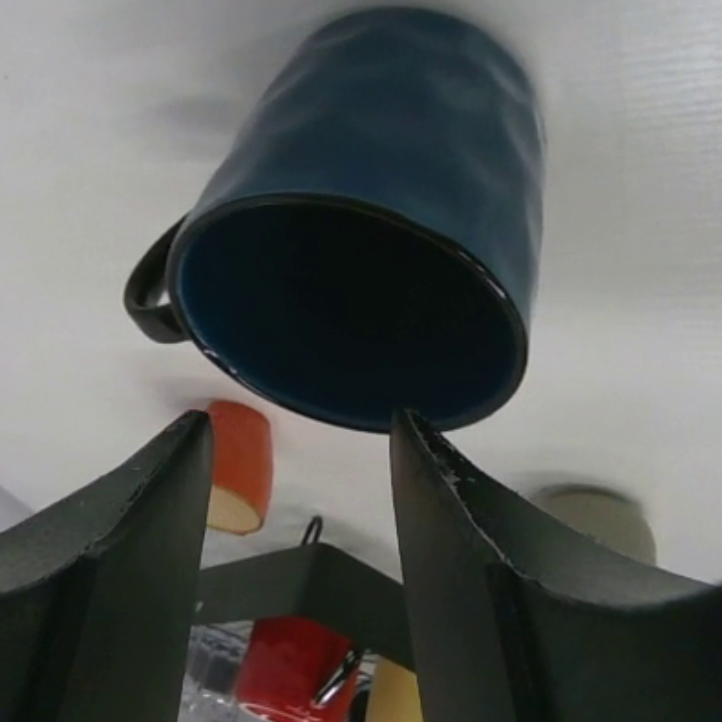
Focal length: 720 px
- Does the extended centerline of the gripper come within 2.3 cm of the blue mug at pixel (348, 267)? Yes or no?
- no
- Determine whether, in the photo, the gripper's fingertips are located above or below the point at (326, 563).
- above
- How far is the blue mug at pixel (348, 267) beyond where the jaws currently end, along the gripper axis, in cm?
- 8.4 cm
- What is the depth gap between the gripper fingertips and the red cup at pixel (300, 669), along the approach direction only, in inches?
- 2.1 in
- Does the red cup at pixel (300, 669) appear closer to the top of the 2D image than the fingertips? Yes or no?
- no
